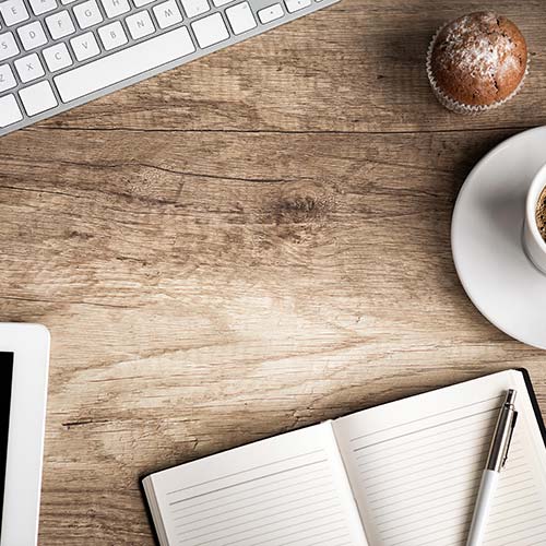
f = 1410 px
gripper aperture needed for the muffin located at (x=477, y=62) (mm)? about 67 mm
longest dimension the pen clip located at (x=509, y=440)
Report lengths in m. about 0.04 m
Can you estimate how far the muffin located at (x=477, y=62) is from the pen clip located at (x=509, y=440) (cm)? about 24 cm
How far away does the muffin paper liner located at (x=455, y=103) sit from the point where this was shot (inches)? about 36 in
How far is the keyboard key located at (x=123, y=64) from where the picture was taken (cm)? about 92 cm
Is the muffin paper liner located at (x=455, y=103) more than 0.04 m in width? yes
